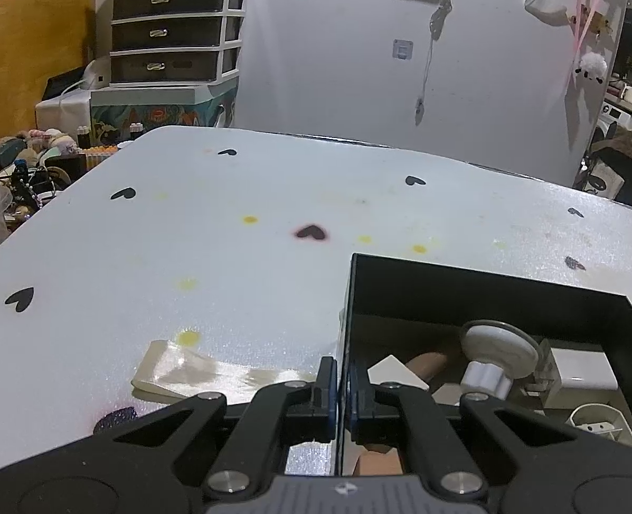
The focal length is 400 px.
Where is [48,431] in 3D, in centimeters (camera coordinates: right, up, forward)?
(-15.6, -9.6, 17.1)

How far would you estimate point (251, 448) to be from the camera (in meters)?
0.070

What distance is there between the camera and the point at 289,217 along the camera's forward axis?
38.7 cm

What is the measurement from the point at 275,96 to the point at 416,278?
1.052 m

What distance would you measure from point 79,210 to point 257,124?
0.892 metres

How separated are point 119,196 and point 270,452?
40.4 cm

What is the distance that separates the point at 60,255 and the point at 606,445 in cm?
38.3

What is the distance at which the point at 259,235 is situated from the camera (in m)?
0.357

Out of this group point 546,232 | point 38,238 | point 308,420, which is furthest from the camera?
point 546,232

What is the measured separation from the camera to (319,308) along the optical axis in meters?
0.282

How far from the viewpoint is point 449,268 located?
0.713 feet

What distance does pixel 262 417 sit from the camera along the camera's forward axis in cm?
8.3

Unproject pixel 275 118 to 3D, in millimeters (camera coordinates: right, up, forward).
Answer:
(-128, 426, 1164)

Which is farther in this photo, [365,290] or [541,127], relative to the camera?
[541,127]

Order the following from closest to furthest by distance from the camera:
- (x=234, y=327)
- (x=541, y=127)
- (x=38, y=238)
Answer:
(x=234, y=327) → (x=38, y=238) → (x=541, y=127)

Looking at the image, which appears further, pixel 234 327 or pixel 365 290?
pixel 234 327

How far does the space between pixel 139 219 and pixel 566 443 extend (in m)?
0.383

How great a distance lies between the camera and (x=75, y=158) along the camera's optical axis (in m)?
0.787

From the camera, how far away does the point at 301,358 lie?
0.794ft

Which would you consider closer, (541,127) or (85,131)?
(85,131)

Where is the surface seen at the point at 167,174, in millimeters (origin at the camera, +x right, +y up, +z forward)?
(-183, 102, 453)

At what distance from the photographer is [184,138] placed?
56.1 centimetres

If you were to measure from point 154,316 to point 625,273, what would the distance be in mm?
500
